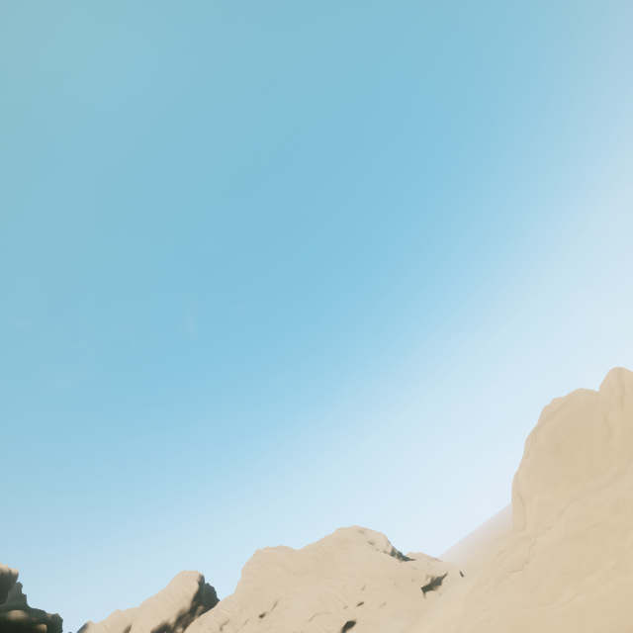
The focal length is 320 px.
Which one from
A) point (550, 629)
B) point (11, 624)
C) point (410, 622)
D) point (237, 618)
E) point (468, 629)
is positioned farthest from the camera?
point (237, 618)

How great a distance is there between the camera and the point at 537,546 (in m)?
15.1

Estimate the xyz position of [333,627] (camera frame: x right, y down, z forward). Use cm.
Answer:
(283, 5083, 5172)

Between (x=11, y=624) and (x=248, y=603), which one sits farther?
(x=248, y=603)

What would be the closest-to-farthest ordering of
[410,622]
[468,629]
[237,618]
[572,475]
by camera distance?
[468,629], [572,475], [410,622], [237,618]

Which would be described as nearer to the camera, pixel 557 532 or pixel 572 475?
pixel 557 532

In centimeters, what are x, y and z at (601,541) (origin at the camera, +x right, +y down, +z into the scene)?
(1152, 908, 1277)

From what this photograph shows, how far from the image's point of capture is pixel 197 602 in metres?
74.6

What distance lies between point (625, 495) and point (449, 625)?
43394 mm

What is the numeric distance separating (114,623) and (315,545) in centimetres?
5051

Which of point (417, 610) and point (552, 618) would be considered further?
point (417, 610)

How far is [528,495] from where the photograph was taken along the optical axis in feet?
57.4

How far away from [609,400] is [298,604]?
66591 millimetres

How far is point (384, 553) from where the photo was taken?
61.0 metres

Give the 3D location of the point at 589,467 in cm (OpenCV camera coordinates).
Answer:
(1347, 743, 1559)

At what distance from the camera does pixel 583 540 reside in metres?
13.4

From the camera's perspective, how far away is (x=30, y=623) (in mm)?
22750

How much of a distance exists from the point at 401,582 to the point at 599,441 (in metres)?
55.9

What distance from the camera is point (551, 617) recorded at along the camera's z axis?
1225cm

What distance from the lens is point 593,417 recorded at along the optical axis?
52.7 ft

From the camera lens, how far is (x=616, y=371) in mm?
15297

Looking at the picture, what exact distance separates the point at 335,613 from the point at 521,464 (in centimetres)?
5531

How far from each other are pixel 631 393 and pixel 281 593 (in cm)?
7425
